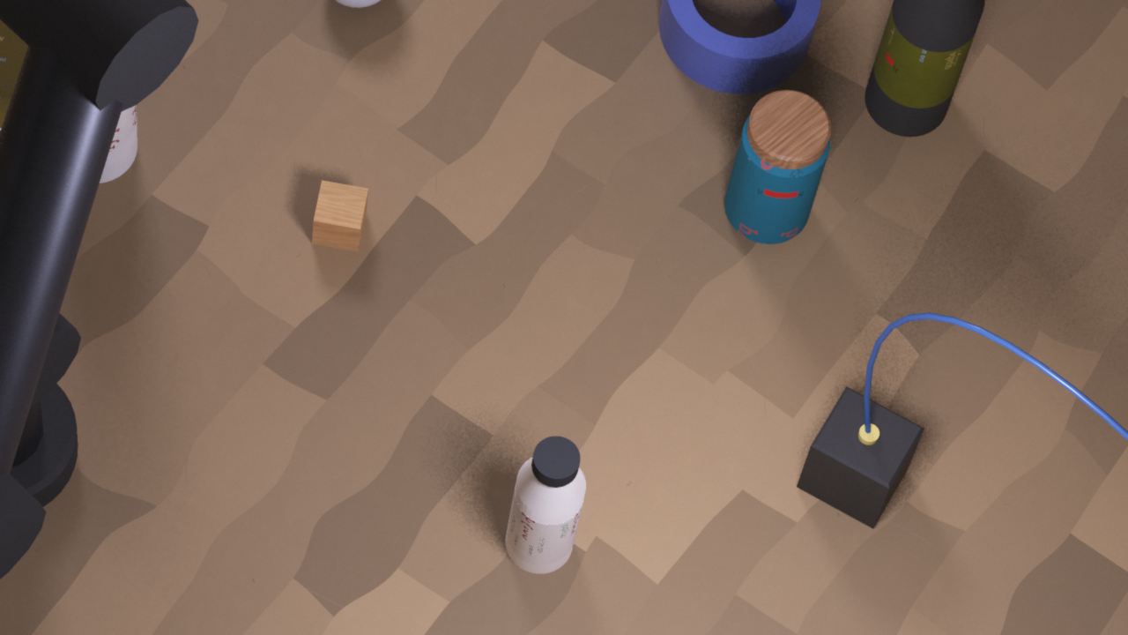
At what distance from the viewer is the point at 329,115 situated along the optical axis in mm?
2595

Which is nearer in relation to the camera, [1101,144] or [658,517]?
[658,517]

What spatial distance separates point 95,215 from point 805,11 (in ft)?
1.697

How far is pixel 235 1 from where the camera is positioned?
2631mm

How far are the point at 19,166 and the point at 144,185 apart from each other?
0.465 meters

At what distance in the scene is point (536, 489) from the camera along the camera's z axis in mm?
2356

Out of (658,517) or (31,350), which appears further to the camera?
(658,517)

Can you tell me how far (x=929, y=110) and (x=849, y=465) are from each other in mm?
303

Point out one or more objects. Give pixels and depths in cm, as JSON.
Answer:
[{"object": "bottle", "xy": [546, 507], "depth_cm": 236.2}]

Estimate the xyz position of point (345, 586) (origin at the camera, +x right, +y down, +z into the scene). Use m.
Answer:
(-0.144, 0.177, 2.432)

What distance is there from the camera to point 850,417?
2.447m

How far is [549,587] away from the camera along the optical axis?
2.445 m

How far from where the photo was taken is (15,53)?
2.582 meters

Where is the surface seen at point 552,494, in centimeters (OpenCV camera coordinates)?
(-0.8, 11.2, 235.4)

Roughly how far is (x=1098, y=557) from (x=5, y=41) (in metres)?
0.833

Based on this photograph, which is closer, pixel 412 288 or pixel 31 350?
pixel 31 350

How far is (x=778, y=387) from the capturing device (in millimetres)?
2529

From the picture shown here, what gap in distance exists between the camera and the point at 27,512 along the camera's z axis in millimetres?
2131
